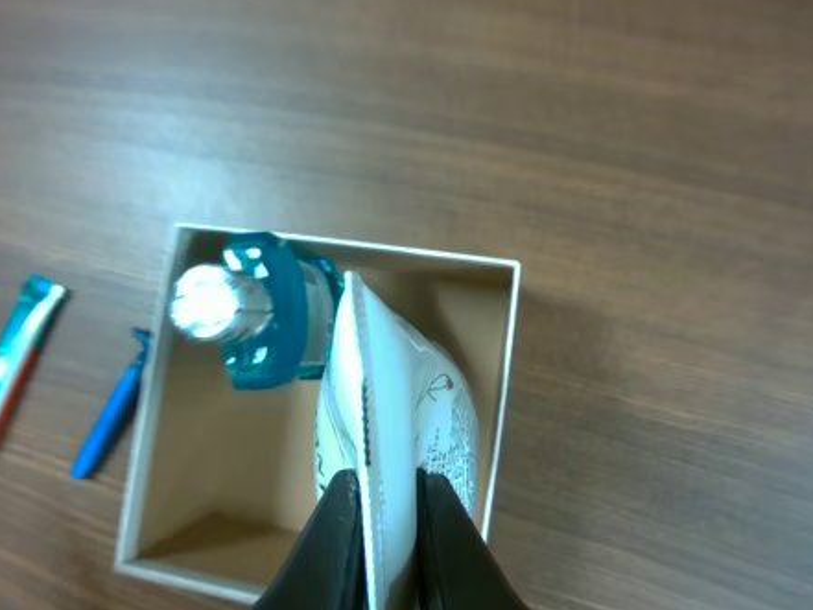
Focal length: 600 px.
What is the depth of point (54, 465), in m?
0.42
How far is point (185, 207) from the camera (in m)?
0.43
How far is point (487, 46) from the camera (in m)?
0.41
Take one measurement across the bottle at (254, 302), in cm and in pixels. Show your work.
True size: about 7.3 cm
Edges: (236, 388), (270, 235)
Size in the image = sqrt((270 - 236)^2 + (388 - 235)^2) = 157 px
